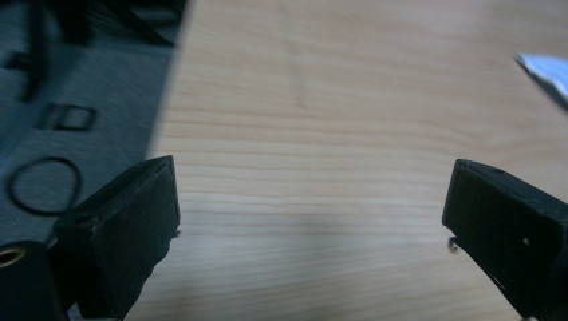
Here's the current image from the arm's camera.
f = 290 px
Camera-to-spot at pixel (425, 171) range?
Answer: 0.175 m
Need the closer of the spot at pixel (291, 189) and the spot at pixel (162, 203) to the camera.
Answer: the spot at pixel (162, 203)
When you look at this photo, can you tell me which of the two, the spot at pixel (488, 44) or the spot at pixel (397, 288), is positioned farther away from the camera that took it?
Answer: the spot at pixel (488, 44)
how far away is the spot at pixel (425, 14) from the camera in this shot
Answer: 0.351 m
depth of the spot at pixel (423, 213)
Answer: 0.155 m
